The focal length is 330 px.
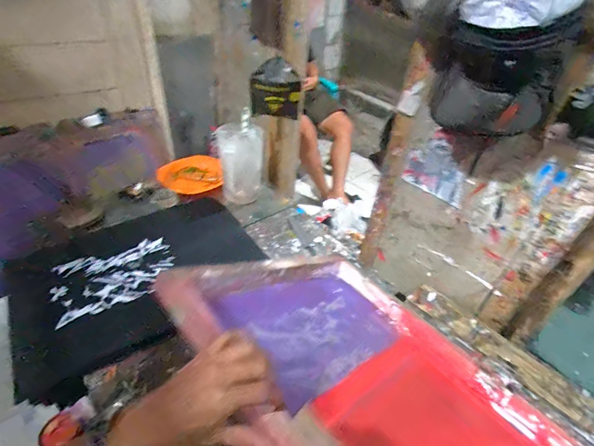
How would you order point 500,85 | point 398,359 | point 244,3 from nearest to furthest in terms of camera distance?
point 500,85 < point 398,359 < point 244,3

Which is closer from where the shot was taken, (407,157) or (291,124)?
(407,157)

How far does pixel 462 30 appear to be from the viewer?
1.423ft

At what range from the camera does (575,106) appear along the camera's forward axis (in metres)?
0.500

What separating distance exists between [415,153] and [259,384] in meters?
0.586

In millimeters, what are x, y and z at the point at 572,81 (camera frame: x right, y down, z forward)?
(412, -211, 489)

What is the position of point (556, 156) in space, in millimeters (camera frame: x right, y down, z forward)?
(430, -109, 544)

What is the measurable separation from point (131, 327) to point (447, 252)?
709mm

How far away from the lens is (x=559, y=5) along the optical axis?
0.376m

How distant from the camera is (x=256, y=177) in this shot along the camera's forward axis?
1096 millimetres

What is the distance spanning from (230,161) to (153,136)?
243mm

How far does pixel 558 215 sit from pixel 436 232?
24.1 centimetres

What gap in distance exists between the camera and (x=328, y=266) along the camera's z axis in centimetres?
77.3

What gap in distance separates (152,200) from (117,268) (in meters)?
0.296

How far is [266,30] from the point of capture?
101.5 cm

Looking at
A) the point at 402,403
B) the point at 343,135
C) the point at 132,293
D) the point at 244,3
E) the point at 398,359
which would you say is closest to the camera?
the point at 402,403

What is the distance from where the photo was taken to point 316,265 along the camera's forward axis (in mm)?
746

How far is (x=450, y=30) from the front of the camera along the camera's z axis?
0.443 metres

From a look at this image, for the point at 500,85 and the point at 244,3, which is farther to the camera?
the point at 244,3

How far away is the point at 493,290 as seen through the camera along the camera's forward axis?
0.713 m

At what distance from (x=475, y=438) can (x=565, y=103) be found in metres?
0.540

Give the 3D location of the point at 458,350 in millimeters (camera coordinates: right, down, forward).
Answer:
(311, 244, 631)

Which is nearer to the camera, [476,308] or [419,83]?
[419,83]
